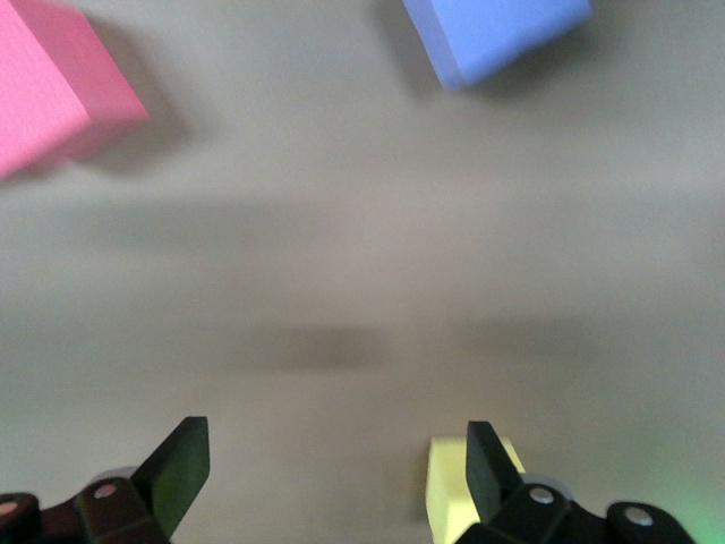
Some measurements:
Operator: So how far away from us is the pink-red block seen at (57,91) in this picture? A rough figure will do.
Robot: Its depth is about 19 cm.
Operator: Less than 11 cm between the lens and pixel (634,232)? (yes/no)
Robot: No.
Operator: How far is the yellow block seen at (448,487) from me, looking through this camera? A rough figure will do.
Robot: Close to 28 cm.
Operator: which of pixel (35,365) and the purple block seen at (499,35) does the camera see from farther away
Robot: Pixel (35,365) is farther.
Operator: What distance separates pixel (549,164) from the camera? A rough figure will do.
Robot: It's 26 cm away.
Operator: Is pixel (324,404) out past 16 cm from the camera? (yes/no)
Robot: Yes.
